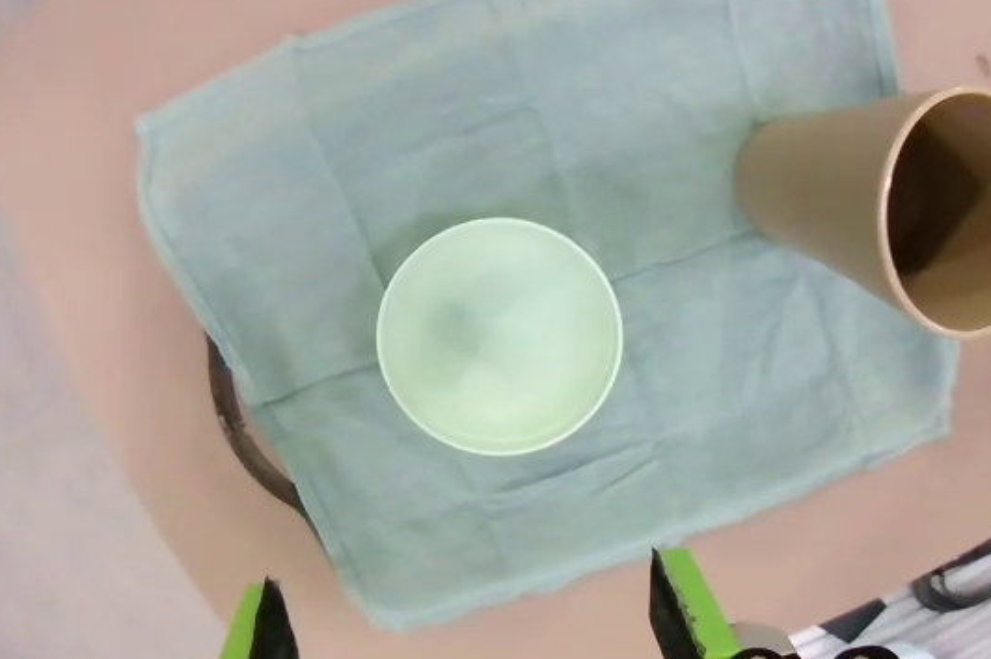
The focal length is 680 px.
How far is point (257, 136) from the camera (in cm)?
31.7
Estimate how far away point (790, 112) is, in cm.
33.3
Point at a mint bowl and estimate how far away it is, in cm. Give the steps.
Location: (500, 336)
Opposite edges: (377, 337), (623, 337)
Size in pixels = 623 - 377 = 246 px
Physical size ≈ 11.7 cm
Depth = focal length × physical size / size in pixels = 680 × 11.7 / 246 = 32.3 cm
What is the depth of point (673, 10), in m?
0.31
